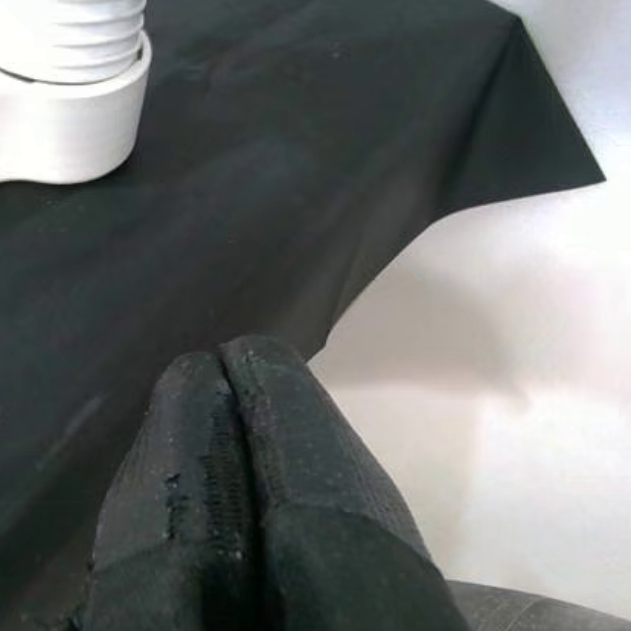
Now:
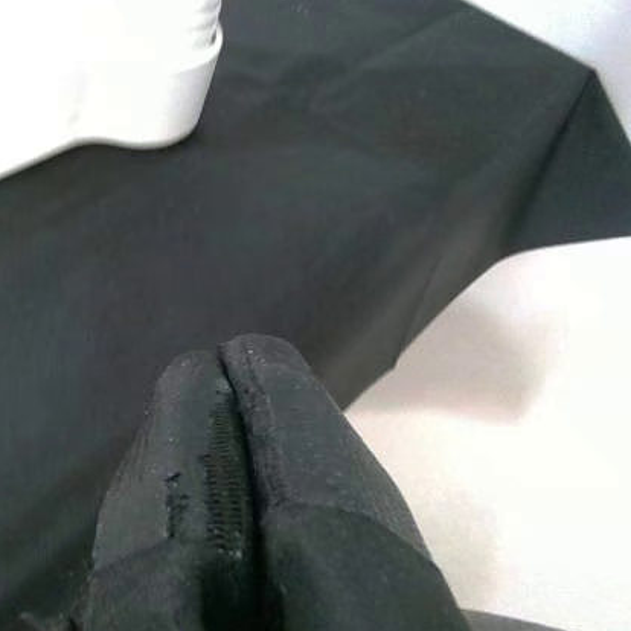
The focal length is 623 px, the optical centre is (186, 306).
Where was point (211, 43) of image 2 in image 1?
moved
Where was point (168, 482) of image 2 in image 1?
on the gripper
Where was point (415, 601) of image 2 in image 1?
on the gripper
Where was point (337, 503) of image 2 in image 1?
on the gripper
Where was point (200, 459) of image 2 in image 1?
on the gripper
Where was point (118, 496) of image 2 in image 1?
on the gripper
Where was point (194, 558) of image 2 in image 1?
on the gripper
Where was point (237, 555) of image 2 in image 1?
on the gripper
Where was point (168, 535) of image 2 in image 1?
on the gripper
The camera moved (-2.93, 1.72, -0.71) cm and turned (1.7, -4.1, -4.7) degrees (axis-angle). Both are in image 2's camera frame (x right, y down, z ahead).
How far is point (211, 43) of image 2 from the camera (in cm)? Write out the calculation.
Same point in image 1: it moved, so can't triangulate
Depth ~ 23.4 cm
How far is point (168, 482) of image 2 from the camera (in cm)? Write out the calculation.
Same point in image 1: it moves with the camera, so can't triangulate
Depth ~ 6.4 cm
